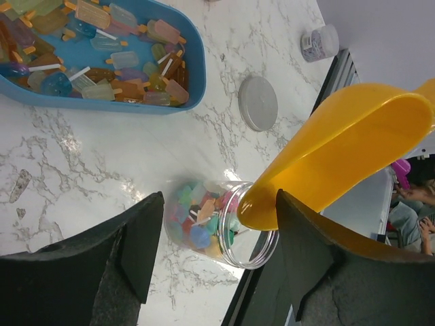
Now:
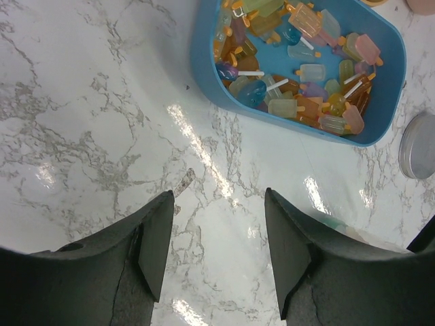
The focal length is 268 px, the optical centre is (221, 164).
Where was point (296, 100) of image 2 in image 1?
[109, 84]
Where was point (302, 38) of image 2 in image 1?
[100, 31]
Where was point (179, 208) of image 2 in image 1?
[23, 210]
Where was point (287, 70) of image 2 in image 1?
[99, 62]
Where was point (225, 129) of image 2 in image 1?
[51, 125]
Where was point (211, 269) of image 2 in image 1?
hidden
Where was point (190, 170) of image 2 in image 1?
[23, 171]
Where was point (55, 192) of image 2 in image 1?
out of view
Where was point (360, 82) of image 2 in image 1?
[171, 59]
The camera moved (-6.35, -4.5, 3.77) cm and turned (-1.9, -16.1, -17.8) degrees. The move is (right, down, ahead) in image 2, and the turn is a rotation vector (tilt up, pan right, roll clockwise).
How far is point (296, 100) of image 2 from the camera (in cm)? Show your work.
Same point in image 1: (109, 84)
Lens distortion: small
With the camera's turn undone = (109, 84) rotated by (1.9, 16.1, 17.8) degrees = (217, 62)
Shift in x = 217 - 296 = -79 px
Pixels from centre = 217 - 221 = -4 px
Depth = (focal length * move right - pixels from centre * move ahead) / shift = (268 * (-6.35) - (-4) * 3.77) / (-79) = (-1701.8 - (-15.08)) / (-79) = -1686.72 / (-79) = 21.4 cm
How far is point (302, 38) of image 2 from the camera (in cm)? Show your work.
Same point in image 1: (100, 31)
Lens distortion: small
With the camera's turn undone = (100, 31) rotated by (1.9, 16.1, 17.8) degrees = (224, 10)
Shift in x = 224 - 302 = -78 px
Pixels from centre = 224 - 221 = 3 px
Depth = (focal length * move right - pixels from centre * move ahead) / shift = (268 * (-6.35) - 3 * 3.77) / (-78) = (-1701.8 - 11.31) / (-78) = -1713.11 / (-78) = 22.0 cm
